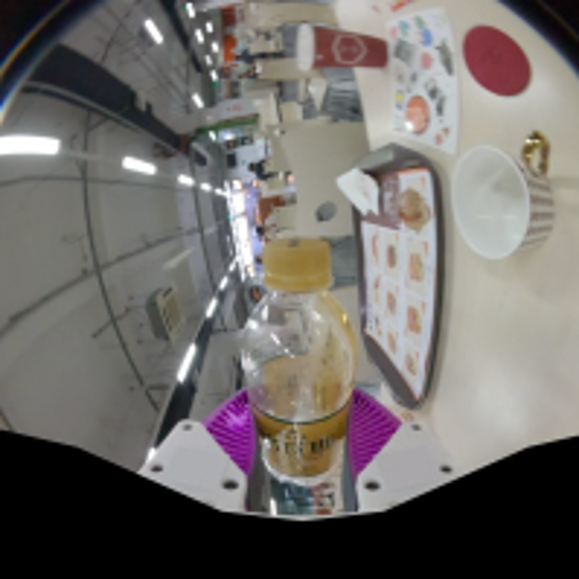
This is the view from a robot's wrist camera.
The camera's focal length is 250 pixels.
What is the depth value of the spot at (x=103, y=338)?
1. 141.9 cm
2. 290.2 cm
2. 290.2 cm
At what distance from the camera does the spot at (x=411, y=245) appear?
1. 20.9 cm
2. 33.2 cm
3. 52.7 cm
2. 33.2 cm
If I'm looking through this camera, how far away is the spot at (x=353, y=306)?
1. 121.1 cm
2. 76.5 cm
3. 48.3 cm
2. 76.5 cm
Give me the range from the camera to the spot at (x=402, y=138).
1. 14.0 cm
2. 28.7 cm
2. 28.7 cm
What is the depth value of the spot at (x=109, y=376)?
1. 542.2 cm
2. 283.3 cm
2. 283.3 cm
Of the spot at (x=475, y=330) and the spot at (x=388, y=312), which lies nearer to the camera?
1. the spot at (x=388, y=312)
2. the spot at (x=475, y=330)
2. the spot at (x=475, y=330)
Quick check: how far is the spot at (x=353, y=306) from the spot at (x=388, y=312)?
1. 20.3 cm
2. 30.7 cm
2. 30.7 cm
